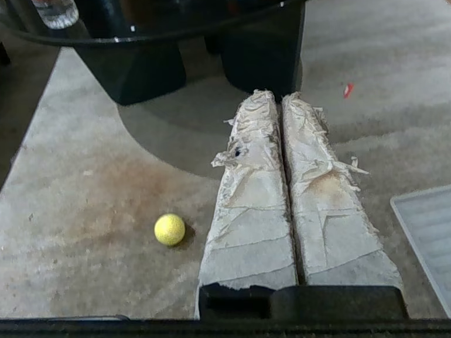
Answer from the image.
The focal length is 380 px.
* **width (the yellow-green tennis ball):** 7 centimetres
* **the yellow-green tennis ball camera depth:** 81 centimetres
